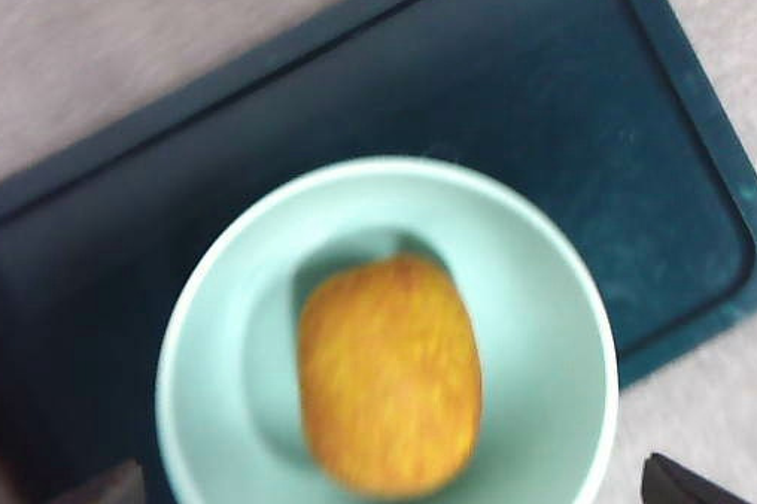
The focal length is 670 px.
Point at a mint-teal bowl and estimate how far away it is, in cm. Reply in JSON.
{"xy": [564, 448], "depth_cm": 19.2}
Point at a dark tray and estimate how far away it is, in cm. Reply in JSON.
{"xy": [608, 133], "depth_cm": 23.6}
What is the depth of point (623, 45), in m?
0.24
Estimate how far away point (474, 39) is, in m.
0.23
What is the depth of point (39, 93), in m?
0.23
